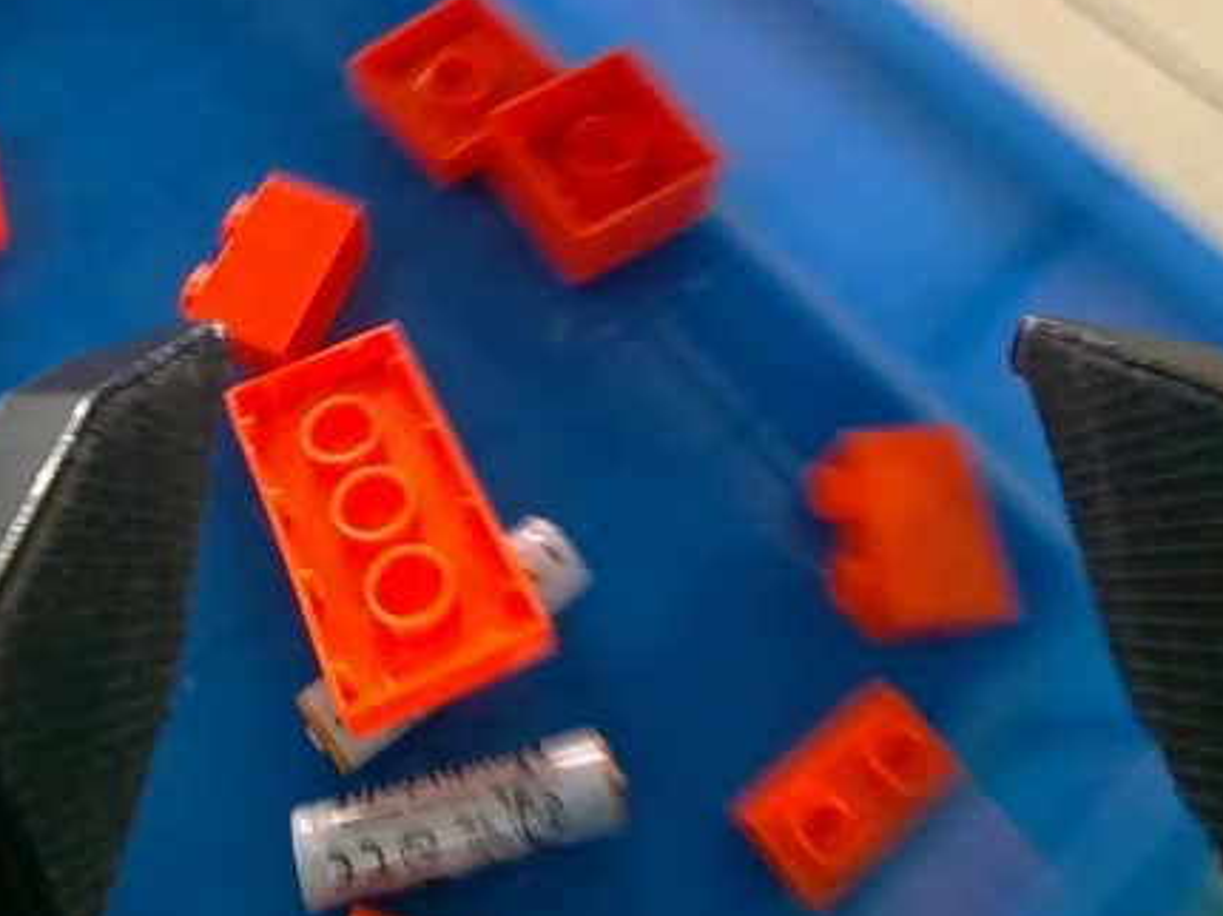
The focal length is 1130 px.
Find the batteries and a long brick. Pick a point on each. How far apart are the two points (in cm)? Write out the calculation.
Batteries: at (450, 823), depth ≈ 15.5 cm
Long brick: at (374, 519), depth ≈ 16.9 cm
Offset across the image ≈ 4.1 cm
Depth offset = 16.9 - 15.5 = 1.4 cm
Straight-line distance = sqrt(offset across the image^2 + depth offset^2) = sqrt(4.1^2 + 1.4^2) = 4.3 cm
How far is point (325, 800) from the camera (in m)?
0.16
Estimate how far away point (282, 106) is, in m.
0.22
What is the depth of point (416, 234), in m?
0.21
